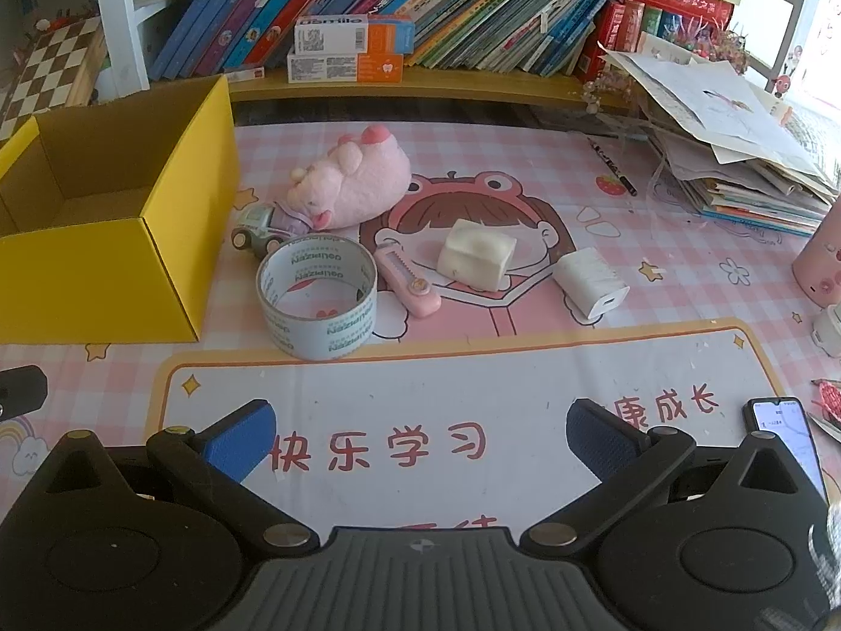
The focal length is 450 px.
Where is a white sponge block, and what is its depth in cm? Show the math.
Location: (476, 254)
Edge pixels: (443, 244), (507, 267)
Apparent span = √((507 - 443)² + (267 - 244)²) = 68 px
Physical span ≈ 5.3 cm
Depth = focal length × physical span / apparent span = 450 × 5.3 / 68 = 35.1 cm
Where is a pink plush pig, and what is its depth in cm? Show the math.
Location: (351, 182)
Edge pixels: (326, 154), (370, 220)
Apparent span = √((370 - 326)² + (220 - 154)²) = 79 px
Physical span ≈ 6.8 cm
Depth = focal length × physical span / apparent span = 450 × 6.8 / 79 = 38.7 cm
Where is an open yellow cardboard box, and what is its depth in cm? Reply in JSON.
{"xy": [69, 280], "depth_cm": 23.9}
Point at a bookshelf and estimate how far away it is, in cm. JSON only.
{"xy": [434, 12], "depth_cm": 51.8}
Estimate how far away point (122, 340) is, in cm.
29.2
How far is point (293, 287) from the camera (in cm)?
34.8
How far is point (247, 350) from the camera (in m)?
0.307
